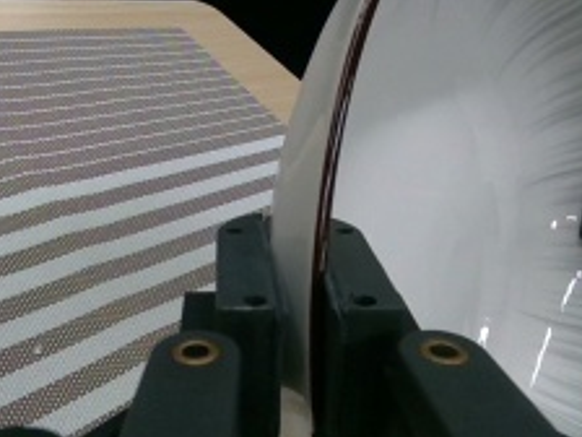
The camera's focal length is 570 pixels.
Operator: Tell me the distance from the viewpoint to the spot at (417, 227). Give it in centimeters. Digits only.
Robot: 17.8
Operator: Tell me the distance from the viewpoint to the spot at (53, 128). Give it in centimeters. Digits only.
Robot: 33.6
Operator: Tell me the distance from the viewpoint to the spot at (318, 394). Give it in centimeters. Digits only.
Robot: 8.1
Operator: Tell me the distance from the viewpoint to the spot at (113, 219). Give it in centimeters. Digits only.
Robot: 30.4
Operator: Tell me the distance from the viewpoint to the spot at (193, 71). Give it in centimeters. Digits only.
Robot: 46.3
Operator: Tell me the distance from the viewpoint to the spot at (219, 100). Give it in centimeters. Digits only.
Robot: 44.7
